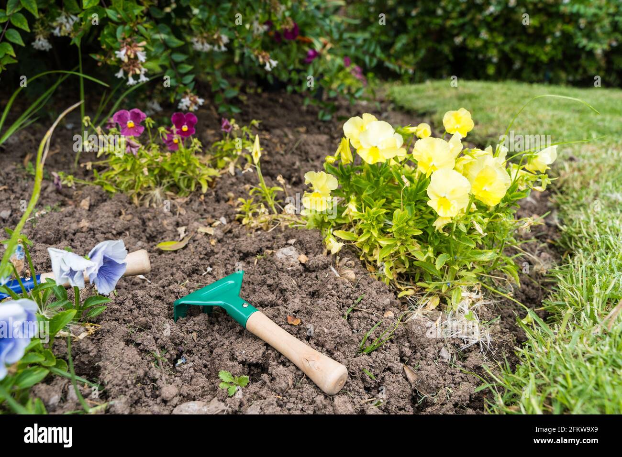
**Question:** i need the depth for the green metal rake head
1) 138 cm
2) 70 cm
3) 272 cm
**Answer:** 2)

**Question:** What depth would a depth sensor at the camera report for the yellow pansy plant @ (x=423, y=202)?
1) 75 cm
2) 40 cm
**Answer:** 1)

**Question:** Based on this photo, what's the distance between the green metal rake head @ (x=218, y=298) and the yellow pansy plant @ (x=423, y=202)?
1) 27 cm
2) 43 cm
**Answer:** 1)

